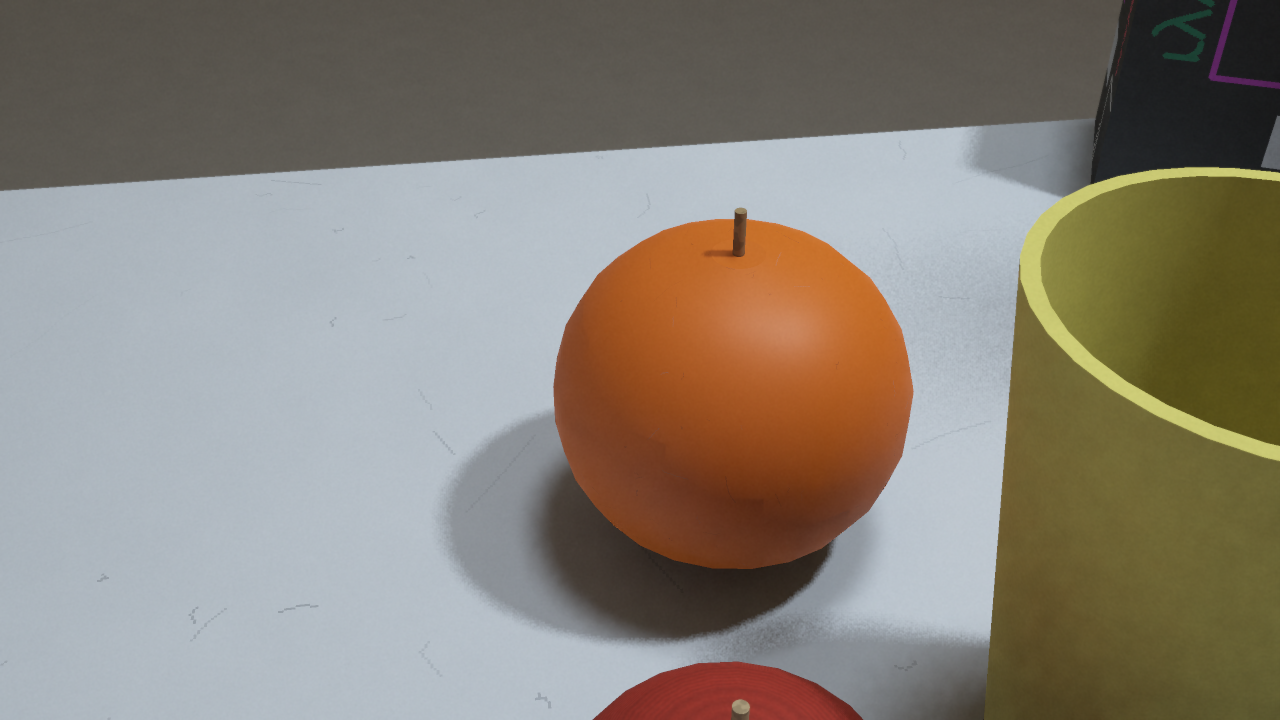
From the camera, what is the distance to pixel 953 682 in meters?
0.271

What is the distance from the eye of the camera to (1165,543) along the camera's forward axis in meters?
0.179

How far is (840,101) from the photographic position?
2210 millimetres

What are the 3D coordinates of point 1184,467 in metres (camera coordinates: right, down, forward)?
(0.071, 0.014, 0.169)

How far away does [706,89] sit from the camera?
88.48 inches

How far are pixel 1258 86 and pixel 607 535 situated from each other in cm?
24.1

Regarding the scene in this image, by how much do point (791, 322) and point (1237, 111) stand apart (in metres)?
0.214

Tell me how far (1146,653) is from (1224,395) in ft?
0.212

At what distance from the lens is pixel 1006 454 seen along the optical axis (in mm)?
213

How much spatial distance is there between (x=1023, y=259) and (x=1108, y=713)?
0.074 metres

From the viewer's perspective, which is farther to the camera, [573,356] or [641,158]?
[641,158]

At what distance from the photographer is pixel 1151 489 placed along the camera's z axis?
0.175 m

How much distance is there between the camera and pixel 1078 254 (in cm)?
21.5

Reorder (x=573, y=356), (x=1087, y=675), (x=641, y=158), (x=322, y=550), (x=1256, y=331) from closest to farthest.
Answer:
(x=1087, y=675), (x=1256, y=331), (x=573, y=356), (x=322, y=550), (x=641, y=158)

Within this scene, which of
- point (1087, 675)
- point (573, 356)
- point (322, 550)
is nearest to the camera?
point (1087, 675)

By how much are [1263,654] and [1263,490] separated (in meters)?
0.033

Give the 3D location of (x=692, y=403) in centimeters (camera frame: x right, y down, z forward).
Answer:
(1.0, 0.8, 25.2)

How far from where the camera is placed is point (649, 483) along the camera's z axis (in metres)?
0.260

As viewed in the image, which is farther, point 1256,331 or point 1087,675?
point 1256,331

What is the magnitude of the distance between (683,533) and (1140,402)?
11.5 centimetres

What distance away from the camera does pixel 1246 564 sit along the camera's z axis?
0.174 meters

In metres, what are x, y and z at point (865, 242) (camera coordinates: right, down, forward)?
(0.070, -0.037, 0.407)

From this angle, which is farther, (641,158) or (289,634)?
(641,158)
